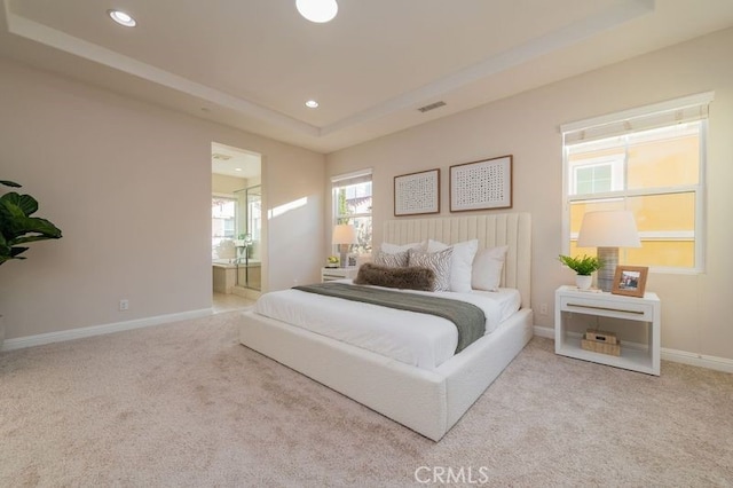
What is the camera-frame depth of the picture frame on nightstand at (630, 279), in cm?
249.0
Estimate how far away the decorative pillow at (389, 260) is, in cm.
333.2
